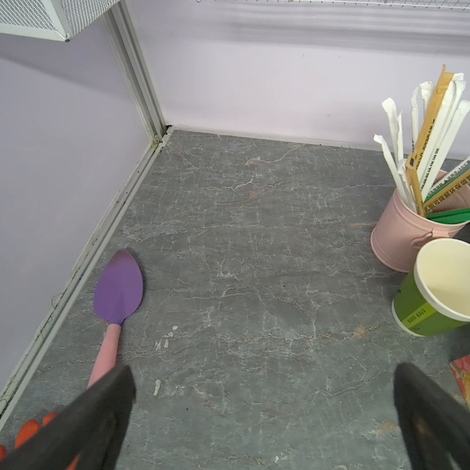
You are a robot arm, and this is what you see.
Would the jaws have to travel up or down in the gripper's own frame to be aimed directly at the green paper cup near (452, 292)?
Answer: Down.
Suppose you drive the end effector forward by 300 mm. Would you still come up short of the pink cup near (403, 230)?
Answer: No.
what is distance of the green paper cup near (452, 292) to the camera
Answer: 333 mm.
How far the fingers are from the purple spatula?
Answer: 366 mm.
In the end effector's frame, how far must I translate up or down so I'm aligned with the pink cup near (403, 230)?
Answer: 68 mm down.
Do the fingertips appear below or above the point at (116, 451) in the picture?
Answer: Above.
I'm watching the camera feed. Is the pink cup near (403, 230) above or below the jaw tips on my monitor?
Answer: Above.
